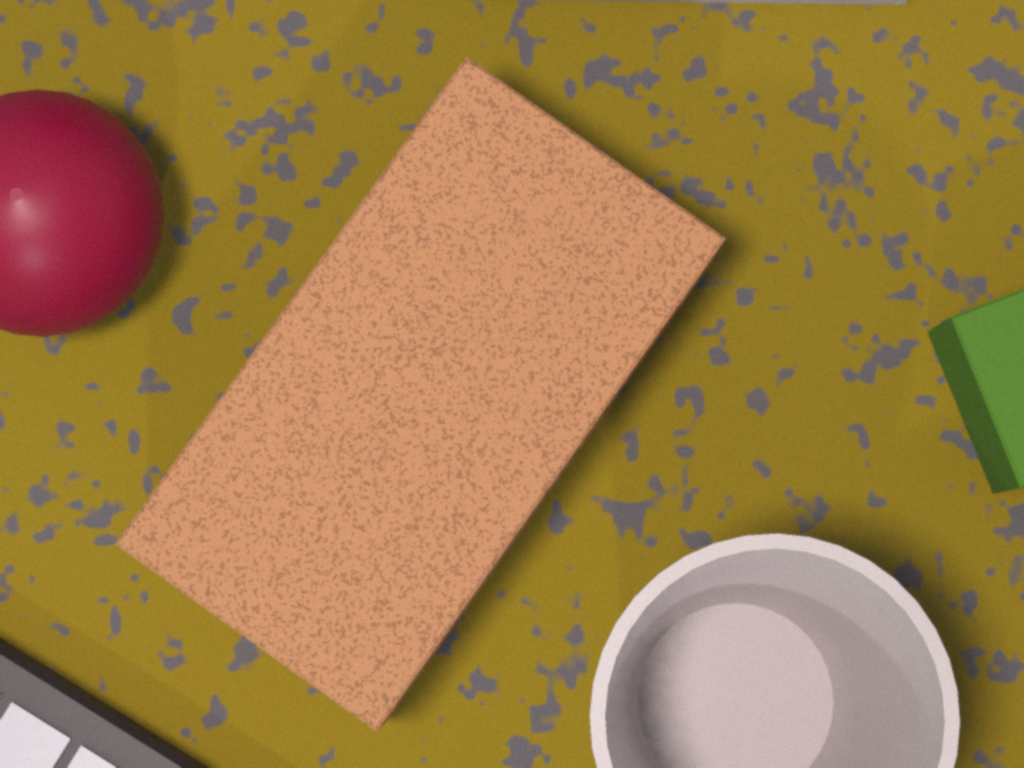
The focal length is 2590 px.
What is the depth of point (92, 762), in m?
0.597
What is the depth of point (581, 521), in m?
0.619
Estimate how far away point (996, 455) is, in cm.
59.8
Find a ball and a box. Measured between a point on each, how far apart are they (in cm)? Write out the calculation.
Ball: pixel (71, 213), depth ≈ 57.0 cm
Box: pixel (421, 394), depth ≈ 56.9 cm
Gap across the image ≈ 8.7 cm
Depth gap = 57.0 - 56.9 = 0.1 cm
Total distance = sqrt(gap across the image^2 + depth gap^2) = sqrt(8.7^2 + 0.1^2) = 8.7 cm
